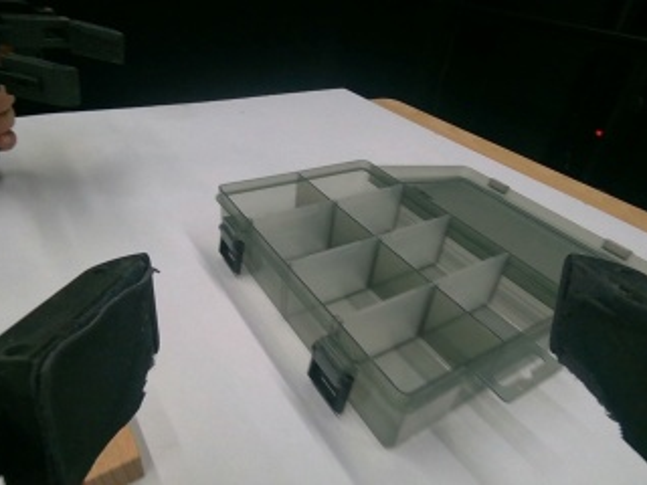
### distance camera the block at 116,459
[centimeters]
16.5 cm.

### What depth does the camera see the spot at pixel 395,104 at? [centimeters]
72.8 cm.

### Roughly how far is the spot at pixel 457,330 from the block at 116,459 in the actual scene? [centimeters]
16.6 cm.

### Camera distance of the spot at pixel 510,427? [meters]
0.218 m.

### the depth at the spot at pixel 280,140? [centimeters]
49.7 cm.

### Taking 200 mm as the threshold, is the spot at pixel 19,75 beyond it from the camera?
Yes.

